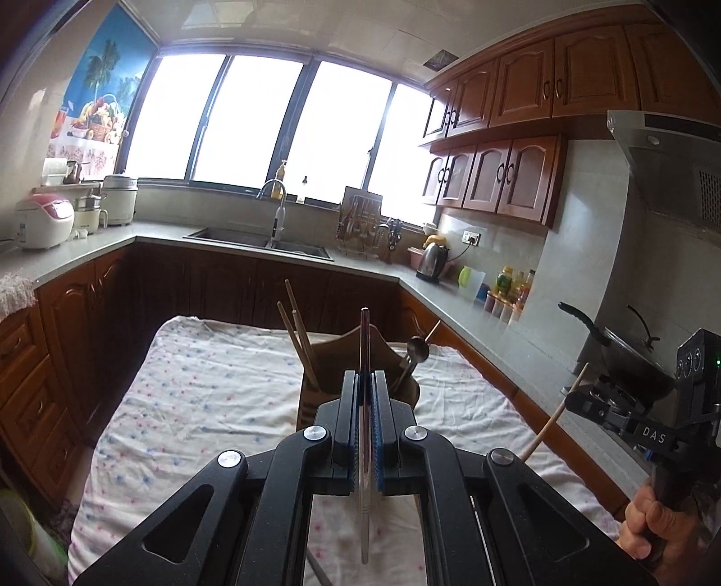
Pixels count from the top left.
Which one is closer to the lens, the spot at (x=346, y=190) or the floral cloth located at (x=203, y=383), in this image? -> the floral cloth located at (x=203, y=383)
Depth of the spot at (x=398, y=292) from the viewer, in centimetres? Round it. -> roughly 157cm
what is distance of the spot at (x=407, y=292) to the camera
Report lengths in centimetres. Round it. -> roughly 147cm
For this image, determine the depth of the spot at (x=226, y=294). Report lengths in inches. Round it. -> roughly 51in
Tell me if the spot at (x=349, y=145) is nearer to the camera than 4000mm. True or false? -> true
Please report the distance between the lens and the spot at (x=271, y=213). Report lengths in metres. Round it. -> roughly 1.74m
